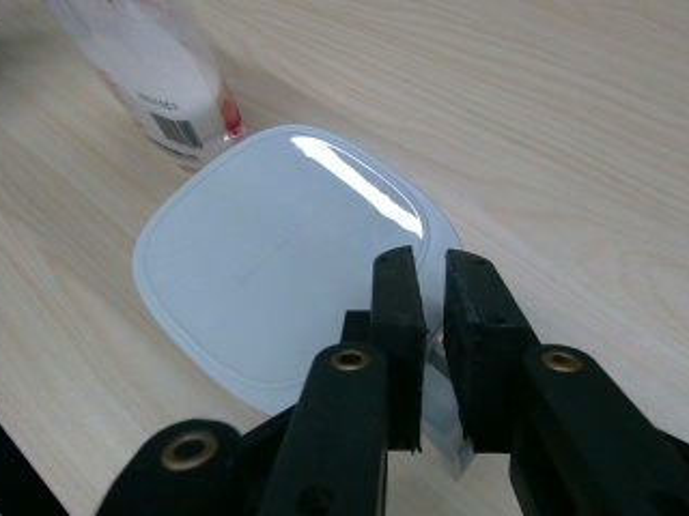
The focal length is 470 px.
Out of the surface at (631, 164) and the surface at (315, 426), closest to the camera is the surface at (315, 426).
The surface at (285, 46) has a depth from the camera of 34.8 cm.
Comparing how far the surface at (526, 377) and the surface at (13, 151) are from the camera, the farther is the surface at (13, 151).
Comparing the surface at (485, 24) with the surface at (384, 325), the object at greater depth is the surface at (485, 24).
